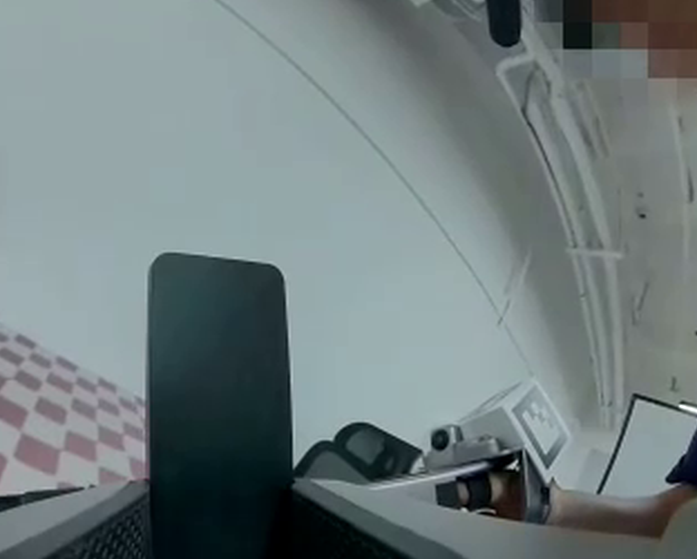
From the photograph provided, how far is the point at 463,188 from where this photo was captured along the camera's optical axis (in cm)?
190.0

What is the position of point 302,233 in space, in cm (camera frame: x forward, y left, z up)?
(126.0, 16.4, 17.1)

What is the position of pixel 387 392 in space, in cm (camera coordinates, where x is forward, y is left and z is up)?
(159.2, -19.9, -52.0)

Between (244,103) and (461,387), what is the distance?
184.0cm

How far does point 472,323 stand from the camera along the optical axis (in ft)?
6.615

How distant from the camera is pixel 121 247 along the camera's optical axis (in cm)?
84.9

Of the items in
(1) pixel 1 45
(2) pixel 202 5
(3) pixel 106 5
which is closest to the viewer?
(1) pixel 1 45

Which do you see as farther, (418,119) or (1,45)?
(418,119)

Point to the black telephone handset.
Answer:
(217, 475)

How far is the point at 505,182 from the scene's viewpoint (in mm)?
2215

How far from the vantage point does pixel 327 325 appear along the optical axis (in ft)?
4.412

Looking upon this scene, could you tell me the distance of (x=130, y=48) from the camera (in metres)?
0.841

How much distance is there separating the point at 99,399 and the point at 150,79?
1015 mm

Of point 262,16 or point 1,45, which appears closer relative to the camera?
point 1,45

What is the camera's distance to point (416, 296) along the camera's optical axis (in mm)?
1676

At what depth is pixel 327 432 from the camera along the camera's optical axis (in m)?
1.376

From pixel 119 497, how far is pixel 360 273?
1385 millimetres

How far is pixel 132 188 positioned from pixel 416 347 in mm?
1421
